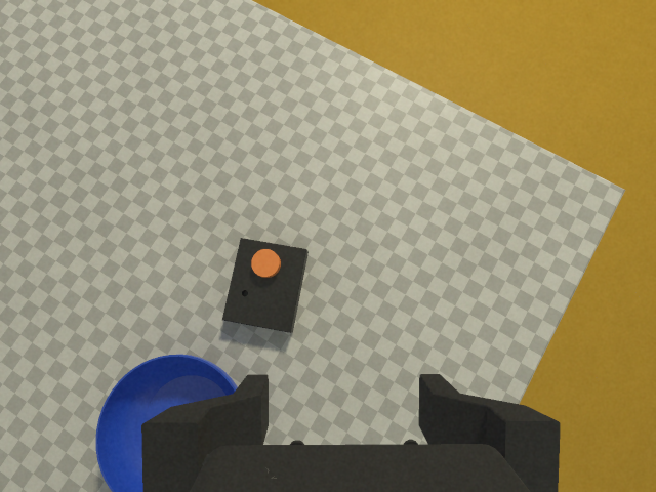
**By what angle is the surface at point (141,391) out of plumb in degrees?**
40

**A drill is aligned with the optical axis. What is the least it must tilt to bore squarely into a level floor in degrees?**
11

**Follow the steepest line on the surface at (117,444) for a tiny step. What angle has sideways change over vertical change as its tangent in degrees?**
27

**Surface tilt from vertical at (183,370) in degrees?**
46

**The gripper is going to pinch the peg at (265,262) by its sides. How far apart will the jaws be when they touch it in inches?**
0.8

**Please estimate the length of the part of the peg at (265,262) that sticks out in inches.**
0.3

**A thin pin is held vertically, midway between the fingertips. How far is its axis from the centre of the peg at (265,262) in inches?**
3.7

